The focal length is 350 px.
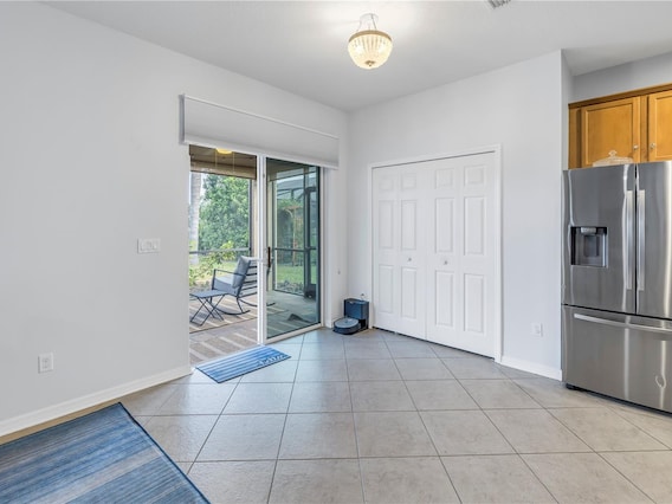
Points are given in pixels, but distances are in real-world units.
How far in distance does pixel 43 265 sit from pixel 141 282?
65 centimetres

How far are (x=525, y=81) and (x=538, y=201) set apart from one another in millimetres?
1122

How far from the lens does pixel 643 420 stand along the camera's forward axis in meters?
2.39

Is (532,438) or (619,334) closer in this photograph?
(532,438)

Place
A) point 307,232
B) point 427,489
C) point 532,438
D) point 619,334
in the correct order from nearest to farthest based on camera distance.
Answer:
point 427,489
point 532,438
point 619,334
point 307,232

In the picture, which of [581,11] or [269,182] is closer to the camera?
[581,11]

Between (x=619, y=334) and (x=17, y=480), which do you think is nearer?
(x=17, y=480)

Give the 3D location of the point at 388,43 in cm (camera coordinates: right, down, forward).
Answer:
(36, -142, 237)

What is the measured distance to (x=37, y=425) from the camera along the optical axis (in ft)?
7.90

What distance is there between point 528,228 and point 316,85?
2.61m

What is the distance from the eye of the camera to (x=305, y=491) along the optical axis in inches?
70.2

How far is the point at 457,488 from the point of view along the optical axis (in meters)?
1.79

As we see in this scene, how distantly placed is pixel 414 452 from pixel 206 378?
1951mm

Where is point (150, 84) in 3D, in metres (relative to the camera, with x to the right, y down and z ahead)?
(-1.54, -1.39, 2.92)

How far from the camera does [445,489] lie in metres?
1.78

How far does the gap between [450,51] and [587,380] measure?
2966mm

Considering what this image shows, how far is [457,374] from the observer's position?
318cm

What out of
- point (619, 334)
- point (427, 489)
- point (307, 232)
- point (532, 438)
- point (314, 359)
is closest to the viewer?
point (427, 489)

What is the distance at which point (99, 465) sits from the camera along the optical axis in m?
2.00

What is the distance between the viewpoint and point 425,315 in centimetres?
407

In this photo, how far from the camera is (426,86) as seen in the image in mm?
3808

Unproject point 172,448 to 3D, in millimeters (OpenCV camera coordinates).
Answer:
(-996, 1199, 2134)

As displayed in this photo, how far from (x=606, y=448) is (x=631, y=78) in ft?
10.6
